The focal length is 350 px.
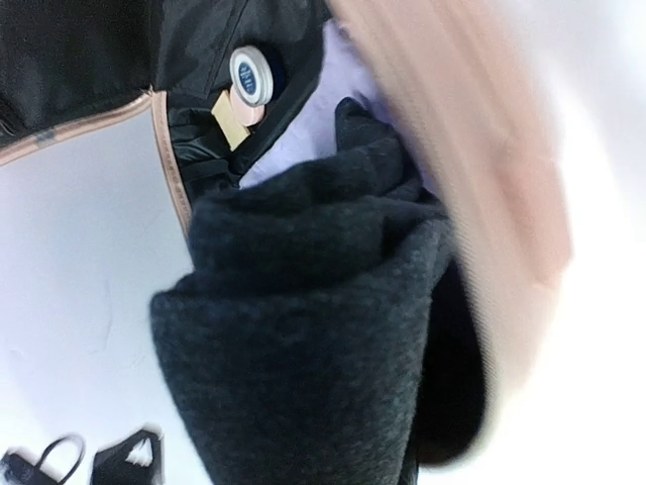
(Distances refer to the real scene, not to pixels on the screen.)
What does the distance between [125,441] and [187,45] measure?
1.210 feet

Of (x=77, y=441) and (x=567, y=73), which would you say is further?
(x=77, y=441)

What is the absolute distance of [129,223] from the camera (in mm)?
520

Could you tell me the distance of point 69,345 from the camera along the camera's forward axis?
0.45 m

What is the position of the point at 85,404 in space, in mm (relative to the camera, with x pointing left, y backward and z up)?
(379, -440, -264)

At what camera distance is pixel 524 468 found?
0.750 ft

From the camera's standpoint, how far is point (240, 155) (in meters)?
0.43

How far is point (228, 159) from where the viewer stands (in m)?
0.46

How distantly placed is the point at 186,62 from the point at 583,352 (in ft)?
1.45

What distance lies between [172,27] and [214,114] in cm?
17.3

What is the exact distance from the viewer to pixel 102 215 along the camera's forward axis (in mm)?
500

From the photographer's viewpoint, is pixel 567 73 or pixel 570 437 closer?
pixel 567 73

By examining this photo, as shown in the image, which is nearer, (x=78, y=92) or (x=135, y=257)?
(x=78, y=92)

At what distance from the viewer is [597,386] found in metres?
0.16

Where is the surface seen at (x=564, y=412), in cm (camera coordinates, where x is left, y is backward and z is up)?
(-17.9, -18.5, -12.2)

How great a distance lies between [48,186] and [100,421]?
15.86 inches

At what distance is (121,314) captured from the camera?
494mm
